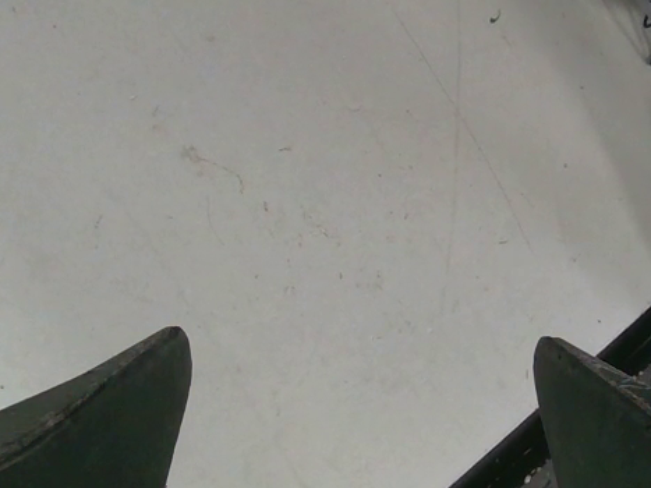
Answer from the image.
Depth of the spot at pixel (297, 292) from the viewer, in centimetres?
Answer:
36.6 centimetres from the camera.
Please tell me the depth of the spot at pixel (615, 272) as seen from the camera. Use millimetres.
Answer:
444 millimetres, roughly.
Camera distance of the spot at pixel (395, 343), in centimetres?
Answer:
38.2 centimetres from the camera.
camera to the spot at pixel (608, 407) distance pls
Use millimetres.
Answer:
The camera is 99 millimetres from the spot at pixel (608, 407).
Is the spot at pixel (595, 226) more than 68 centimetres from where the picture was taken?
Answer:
no
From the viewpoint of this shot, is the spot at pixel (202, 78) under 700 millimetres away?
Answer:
yes
